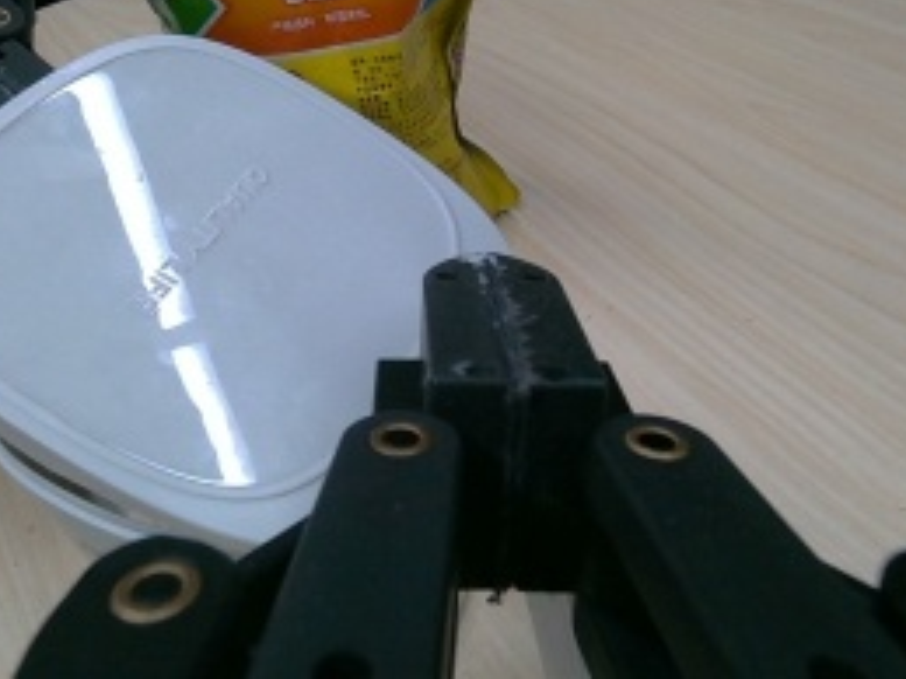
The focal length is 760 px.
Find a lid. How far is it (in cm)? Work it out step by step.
Location: (166, 246)
Endpoints: (24, 446), (310, 88)
Apparent size = √((310 − 24)² + (446 − 88)²) = 458 px
Real size ≈ 8.1 cm
Distance = focal length × real size ÷ apparent size = 760 × 8.1 ÷ 458 = 13.4 cm
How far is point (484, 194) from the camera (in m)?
0.287
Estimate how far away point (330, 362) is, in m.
0.104
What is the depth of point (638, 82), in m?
0.360
